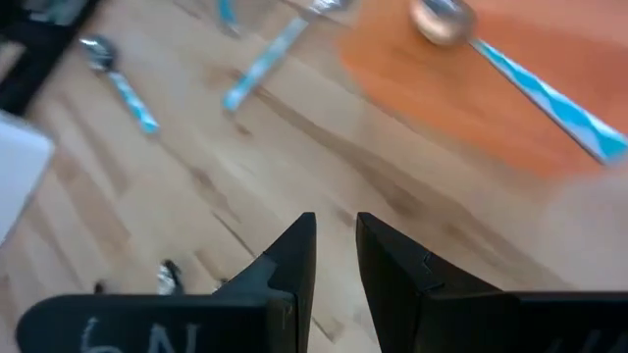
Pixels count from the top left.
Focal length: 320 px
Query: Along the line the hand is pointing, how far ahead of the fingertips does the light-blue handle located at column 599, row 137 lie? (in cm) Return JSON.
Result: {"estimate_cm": 6.0}
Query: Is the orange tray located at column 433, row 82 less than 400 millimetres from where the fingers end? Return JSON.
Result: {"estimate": true}
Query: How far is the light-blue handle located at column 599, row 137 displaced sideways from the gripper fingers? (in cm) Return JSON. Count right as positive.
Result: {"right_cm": 13.4}
